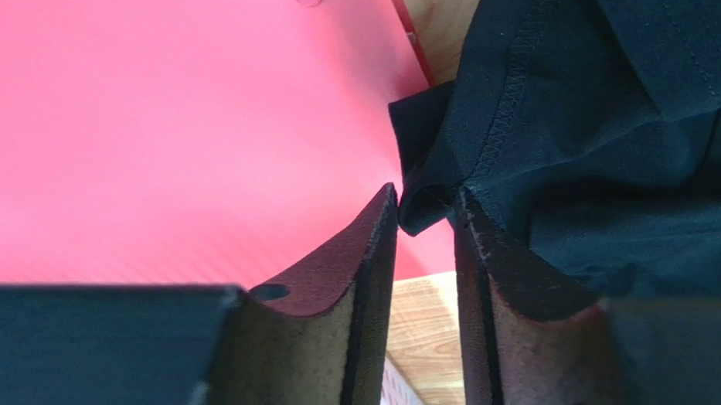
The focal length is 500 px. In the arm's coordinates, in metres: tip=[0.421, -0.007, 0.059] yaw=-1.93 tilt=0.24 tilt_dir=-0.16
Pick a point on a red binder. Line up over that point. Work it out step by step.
Red binder: pixel (158, 80)
Where the gripper would land: (424, 195)
Offset right in the image ~ -0.088 m
Offset up in the image ~ 0.020 m
Image right, in the arm's axes = (cos(yaw), sin(yaw)) = (cos(-1.93), sin(-1.93)) = (-0.352, -0.936)
Image up, in the arm's axes = (-sin(yaw), cos(yaw)) = (0.936, -0.352)
Move = offset right * image right + offset up * image up = -0.088 * (-0.352, -0.936) + 0.020 * (0.936, -0.352) = (0.050, 0.075) m
New position = tip + move = (0.421, -0.007) + (0.050, 0.075) = (0.471, 0.068) m
Length of the move = sqrt(0.050**2 + 0.075**2) = 0.090 m
Lined up to begin with (within 0.02 m)? 0.090 >= 0.02, so no
